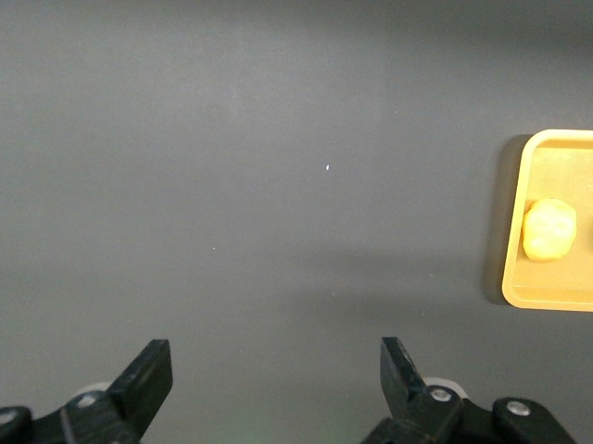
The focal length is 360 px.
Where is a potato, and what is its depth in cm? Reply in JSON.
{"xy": [549, 229], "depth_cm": 48.8}
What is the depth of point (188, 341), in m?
0.60
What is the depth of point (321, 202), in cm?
55.0
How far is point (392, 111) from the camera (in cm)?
52.1
